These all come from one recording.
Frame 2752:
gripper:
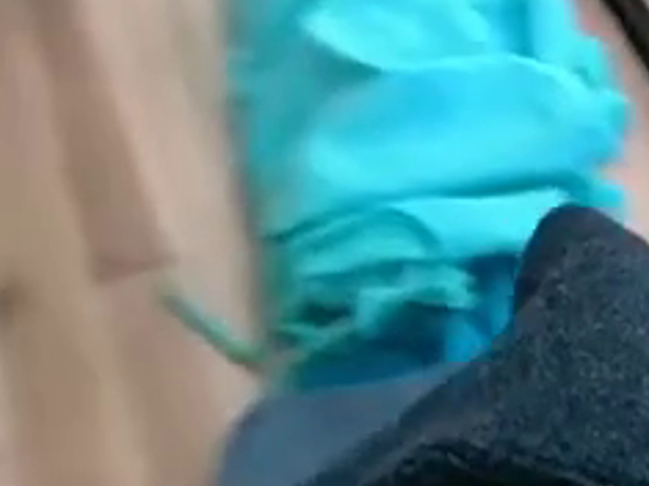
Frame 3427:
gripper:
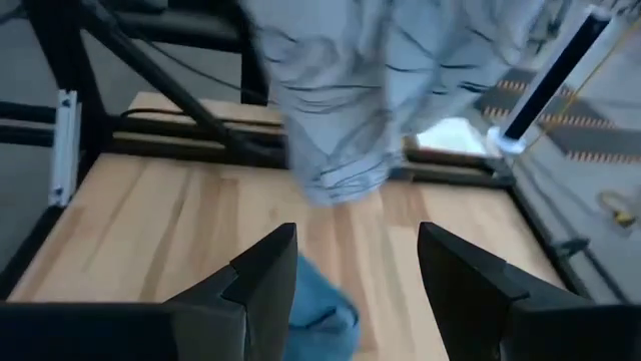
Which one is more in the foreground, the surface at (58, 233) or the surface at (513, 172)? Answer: The surface at (58, 233)
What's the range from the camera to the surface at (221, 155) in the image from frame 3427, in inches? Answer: ~20.8 in
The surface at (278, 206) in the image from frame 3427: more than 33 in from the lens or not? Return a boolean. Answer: False
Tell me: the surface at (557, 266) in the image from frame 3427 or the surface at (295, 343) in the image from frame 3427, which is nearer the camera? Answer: The surface at (295, 343) in the image from frame 3427
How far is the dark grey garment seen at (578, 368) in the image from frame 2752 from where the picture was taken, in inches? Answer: ~2.6 in
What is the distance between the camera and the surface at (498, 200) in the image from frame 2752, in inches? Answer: ~16.8 in
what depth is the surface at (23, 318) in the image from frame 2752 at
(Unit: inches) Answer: ~18.0 in
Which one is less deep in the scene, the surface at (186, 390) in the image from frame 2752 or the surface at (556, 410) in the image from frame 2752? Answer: The surface at (556, 410) in the image from frame 2752
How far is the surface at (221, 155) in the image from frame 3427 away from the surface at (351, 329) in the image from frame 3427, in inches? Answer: ~13.2 in
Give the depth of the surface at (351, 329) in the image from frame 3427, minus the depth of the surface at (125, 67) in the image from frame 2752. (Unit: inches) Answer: -7.3 in
